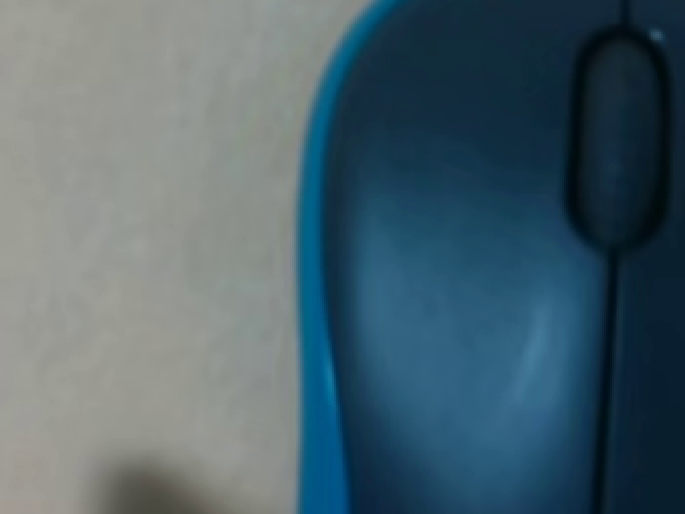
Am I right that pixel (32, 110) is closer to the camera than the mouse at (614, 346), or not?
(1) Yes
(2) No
2
